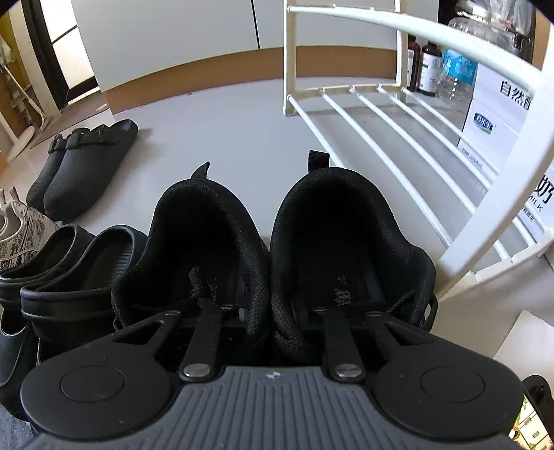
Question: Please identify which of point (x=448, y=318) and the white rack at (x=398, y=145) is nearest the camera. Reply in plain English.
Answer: Of the two, point (x=448, y=318) and the white rack at (x=398, y=145), the one nearest the camera is point (x=448, y=318).

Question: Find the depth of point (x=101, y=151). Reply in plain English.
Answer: The depth of point (x=101, y=151) is 37.0 centimetres.

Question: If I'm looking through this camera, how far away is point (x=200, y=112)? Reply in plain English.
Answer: Point (x=200, y=112) has a depth from the camera of 51.3 centimetres.

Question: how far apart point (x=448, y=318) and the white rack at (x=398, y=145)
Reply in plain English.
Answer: The straight-line distance between point (x=448, y=318) and the white rack at (x=398, y=145) is 27.9 centimetres.

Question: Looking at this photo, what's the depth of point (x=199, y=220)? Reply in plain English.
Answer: The z-distance from the camera to point (x=199, y=220) is 17.8 centimetres.

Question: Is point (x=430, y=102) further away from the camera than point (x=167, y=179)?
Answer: yes

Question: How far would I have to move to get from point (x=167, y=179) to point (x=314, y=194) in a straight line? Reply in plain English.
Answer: Measured in 3D, the distance from point (x=167, y=179) to point (x=314, y=194) is 28.6 centimetres.

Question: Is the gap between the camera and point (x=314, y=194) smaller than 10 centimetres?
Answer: no

